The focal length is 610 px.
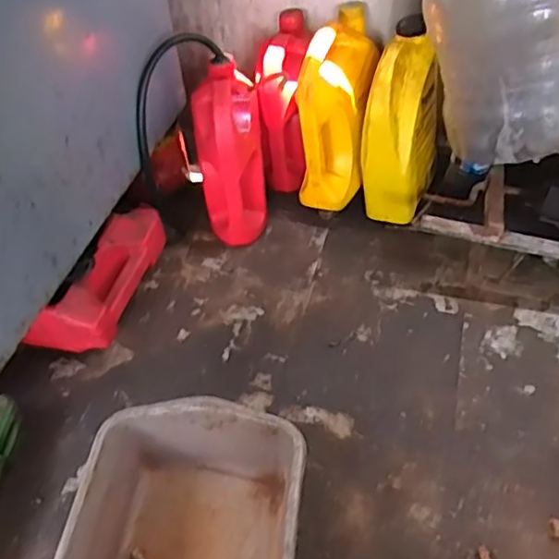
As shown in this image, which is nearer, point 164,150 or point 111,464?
point 111,464

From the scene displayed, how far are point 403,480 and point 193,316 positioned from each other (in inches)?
17.17

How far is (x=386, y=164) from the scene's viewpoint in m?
1.065

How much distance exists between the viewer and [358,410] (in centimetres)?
91.3

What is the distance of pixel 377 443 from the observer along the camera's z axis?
875 millimetres

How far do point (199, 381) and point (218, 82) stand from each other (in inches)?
18.69

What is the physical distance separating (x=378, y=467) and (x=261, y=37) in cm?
82.2

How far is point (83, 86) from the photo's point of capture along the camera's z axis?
2.734 ft

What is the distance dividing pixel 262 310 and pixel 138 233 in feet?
0.830

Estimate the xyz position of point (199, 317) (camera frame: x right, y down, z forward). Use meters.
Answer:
(-0.138, 0.065, 1.047)

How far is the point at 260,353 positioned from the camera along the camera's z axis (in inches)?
39.04

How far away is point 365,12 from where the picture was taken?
3.561 ft

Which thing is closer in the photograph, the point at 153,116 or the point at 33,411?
the point at 33,411

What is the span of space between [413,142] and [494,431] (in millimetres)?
491

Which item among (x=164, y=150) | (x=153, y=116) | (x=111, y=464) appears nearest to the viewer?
(x=111, y=464)

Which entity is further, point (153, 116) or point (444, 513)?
point (153, 116)

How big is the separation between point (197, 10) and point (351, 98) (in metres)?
0.371

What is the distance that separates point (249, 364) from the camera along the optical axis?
978 mm

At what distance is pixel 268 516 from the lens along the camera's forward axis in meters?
0.798

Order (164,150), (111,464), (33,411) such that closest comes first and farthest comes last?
(111,464)
(33,411)
(164,150)

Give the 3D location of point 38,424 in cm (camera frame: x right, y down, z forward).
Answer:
(-36.7, 22.1, 92.5)

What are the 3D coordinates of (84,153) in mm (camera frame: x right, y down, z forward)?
(-275, -177, 862)

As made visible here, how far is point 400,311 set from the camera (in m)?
1.028
